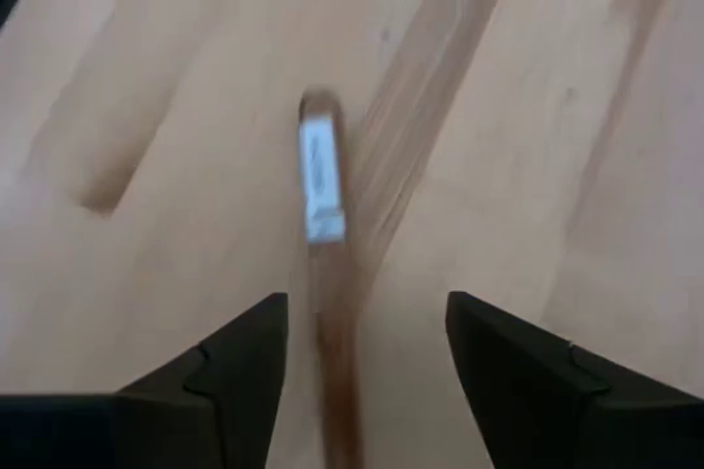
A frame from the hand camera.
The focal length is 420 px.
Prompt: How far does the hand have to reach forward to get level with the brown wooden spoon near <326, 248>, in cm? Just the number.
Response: 4.9

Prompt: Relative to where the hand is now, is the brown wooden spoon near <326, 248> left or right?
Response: left

